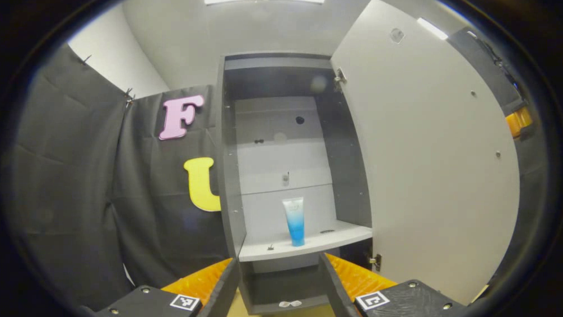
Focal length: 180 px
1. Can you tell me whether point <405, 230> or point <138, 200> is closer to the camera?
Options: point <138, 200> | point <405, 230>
point <405, 230>
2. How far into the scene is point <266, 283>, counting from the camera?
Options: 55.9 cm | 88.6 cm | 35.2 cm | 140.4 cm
55.9 cm
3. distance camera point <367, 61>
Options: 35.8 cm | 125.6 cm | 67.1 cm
35.8 cm
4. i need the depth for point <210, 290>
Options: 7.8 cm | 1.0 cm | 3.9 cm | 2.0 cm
7.8 cm
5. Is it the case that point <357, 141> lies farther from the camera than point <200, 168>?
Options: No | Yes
No
